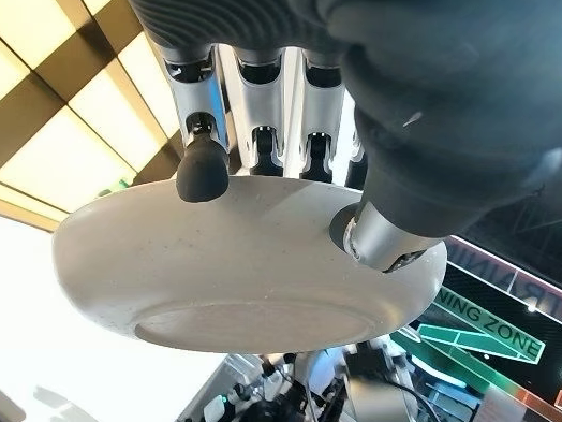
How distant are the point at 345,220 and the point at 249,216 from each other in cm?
3.4

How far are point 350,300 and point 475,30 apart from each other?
0.340 ft

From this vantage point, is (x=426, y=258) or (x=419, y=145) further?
(x=426, y=258)

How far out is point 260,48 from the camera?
0.095 metres

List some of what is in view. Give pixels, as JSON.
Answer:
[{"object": "plate", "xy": [251, 270]}]

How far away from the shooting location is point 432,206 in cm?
7.0

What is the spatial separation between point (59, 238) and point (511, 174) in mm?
159

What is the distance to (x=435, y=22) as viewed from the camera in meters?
0.046

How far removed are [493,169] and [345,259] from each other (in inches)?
2.65

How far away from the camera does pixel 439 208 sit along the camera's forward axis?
7.0 centimetres

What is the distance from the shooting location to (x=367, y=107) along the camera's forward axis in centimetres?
6.3

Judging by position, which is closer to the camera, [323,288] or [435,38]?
[435,38]

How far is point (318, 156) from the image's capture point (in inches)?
5.79

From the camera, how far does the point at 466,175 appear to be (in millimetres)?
63

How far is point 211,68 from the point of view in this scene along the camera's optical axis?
112 millimetres

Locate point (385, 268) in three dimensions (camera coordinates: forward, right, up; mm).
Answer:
(101, 32, -18)

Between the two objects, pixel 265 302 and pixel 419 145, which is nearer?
pixel 419 145

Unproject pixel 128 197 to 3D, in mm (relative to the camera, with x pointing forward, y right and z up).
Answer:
(132, -60, 5)
